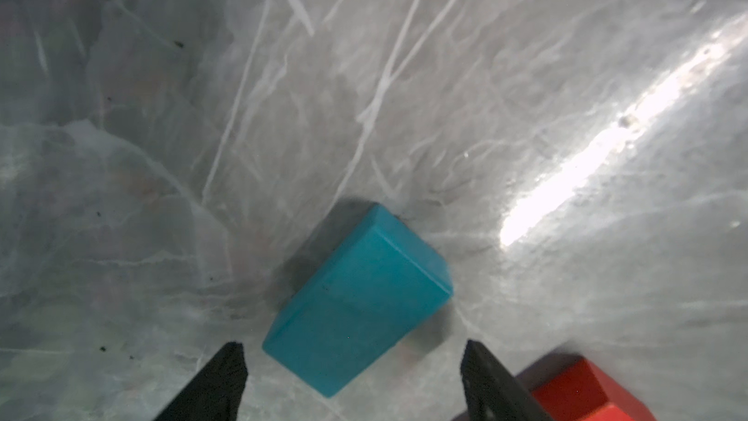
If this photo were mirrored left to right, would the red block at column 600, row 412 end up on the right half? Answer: no
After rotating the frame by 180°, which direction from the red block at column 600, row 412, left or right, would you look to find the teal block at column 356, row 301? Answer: right
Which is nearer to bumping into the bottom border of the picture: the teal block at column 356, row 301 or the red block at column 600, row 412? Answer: the red block
